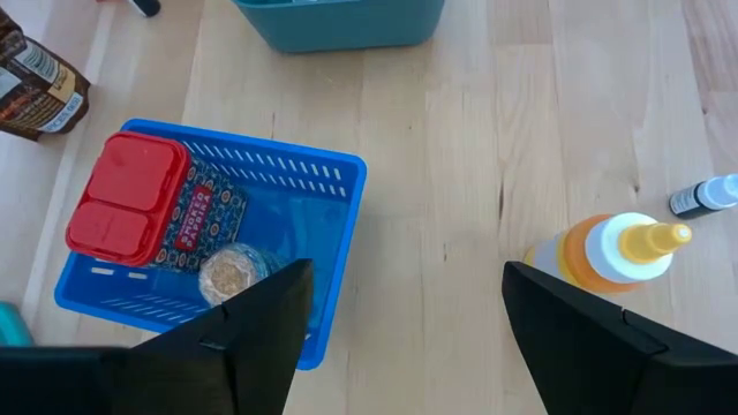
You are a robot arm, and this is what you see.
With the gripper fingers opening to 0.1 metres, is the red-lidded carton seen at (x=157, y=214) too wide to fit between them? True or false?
false
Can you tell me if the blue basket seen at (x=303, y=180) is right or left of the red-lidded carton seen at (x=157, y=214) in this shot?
right
